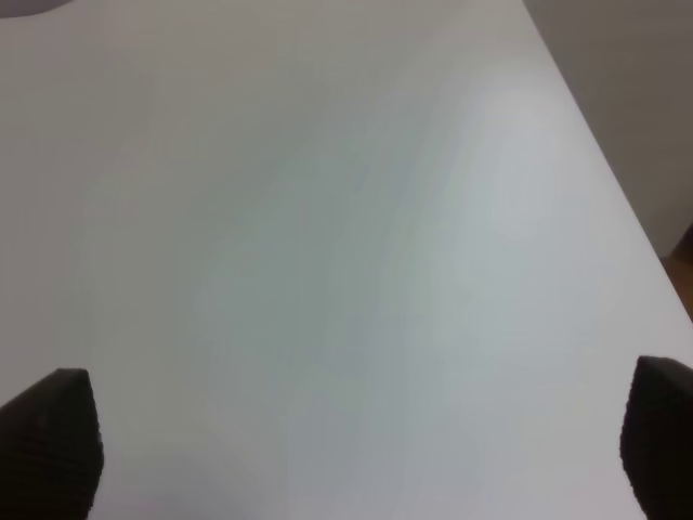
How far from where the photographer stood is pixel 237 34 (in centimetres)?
64.7

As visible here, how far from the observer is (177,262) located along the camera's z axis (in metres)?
0.47

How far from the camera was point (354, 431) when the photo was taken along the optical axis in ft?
1.29

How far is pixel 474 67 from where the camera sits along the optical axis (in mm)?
638

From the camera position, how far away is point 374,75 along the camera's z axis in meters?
0.62

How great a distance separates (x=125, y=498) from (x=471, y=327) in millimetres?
237

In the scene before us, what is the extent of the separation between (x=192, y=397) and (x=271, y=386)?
4.8 cm

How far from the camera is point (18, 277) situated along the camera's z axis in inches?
17.77

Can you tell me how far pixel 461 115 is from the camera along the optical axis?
59.0 cm

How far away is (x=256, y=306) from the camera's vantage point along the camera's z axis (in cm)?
44.8

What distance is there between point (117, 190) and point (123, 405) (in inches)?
7.27

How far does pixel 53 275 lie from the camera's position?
0.45 meters

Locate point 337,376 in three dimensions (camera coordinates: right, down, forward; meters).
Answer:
(-0.007, 0.073, 0.418)

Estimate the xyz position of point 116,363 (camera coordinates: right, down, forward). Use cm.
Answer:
(-14.5, 6.4, 41.5)

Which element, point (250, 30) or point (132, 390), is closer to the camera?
point (132, 390)

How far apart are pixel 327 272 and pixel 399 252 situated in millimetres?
56

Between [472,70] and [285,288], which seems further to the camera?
[472,70]

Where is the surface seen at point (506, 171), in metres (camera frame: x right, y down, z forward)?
(0.130, -0.074, 0.548)

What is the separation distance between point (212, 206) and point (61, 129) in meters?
0.15

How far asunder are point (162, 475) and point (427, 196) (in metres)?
0.28

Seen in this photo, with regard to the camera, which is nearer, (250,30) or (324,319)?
(324,319)
